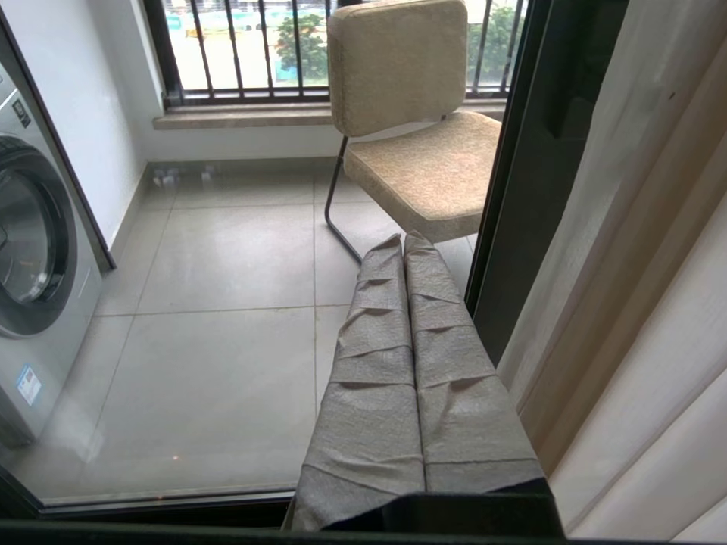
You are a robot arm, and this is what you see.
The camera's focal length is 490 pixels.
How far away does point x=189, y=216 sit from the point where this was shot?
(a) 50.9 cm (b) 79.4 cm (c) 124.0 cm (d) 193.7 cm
d
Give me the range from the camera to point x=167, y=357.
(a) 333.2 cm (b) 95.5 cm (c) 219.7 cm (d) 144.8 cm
d
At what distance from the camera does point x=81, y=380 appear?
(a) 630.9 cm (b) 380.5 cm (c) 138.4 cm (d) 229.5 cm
c
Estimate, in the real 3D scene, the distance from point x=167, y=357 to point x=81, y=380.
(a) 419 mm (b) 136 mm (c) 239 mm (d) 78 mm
c
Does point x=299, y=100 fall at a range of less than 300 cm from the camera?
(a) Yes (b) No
a
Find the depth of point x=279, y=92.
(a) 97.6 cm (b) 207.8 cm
b
